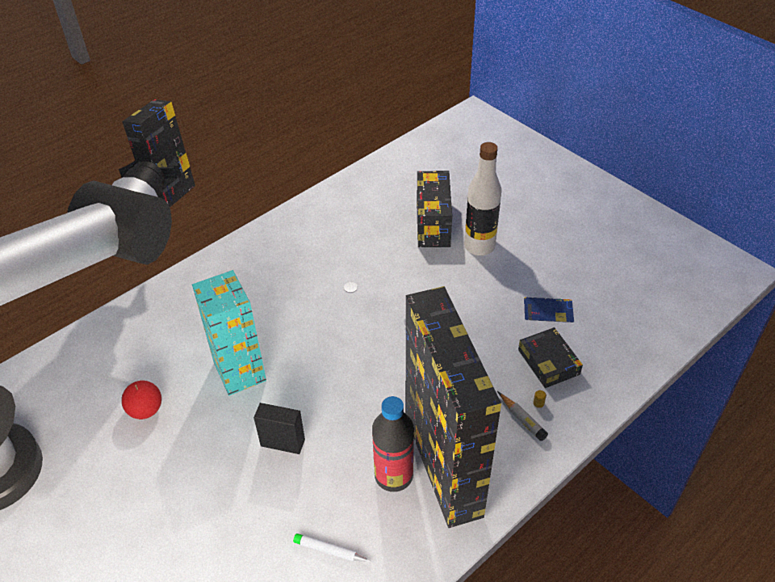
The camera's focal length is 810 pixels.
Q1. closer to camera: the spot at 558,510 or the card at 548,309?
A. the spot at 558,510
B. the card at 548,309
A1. B

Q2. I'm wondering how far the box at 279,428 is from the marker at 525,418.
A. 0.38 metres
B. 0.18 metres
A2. A

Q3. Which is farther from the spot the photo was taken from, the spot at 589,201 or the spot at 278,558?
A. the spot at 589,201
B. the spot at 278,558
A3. A

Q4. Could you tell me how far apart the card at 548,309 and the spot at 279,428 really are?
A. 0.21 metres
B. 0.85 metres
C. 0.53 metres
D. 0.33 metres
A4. C

